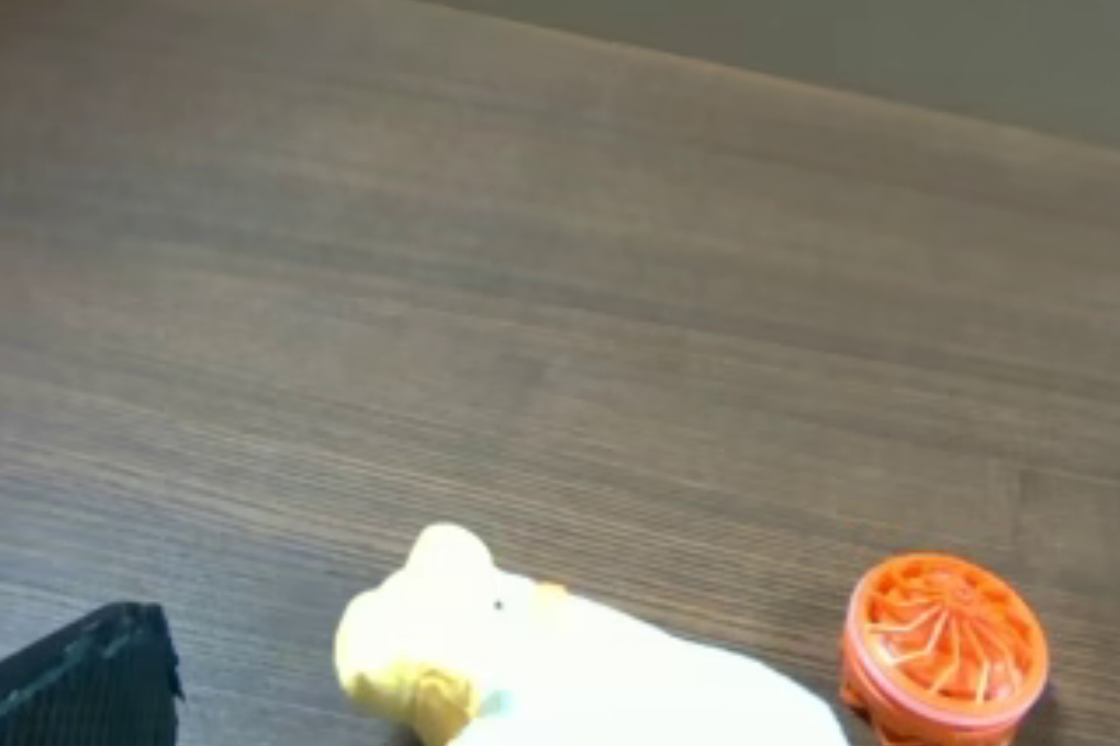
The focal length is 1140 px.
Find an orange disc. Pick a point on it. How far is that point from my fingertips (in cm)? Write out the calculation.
Where the fingertips would meet: pixel (717, 659), depth: about 9.5 cm
Orange disc: pixel (946, 656), depth: about 28.3 cm
Ahead = object depth - fingertip depth = 28.3 - 9.5 = 18.8 cm
Right of the fingertips: about 5.5 cm
Down from the fingertips: about 6.6 cm
Total distance = sqrt(ahead^2 + right^2 + down^2) = sqrt(18.8^2 + 5.5^2 + 6.6^2) = 20.7 cm
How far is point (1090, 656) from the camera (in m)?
0.322
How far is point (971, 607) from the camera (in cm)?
29.7
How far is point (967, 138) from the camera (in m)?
0.600
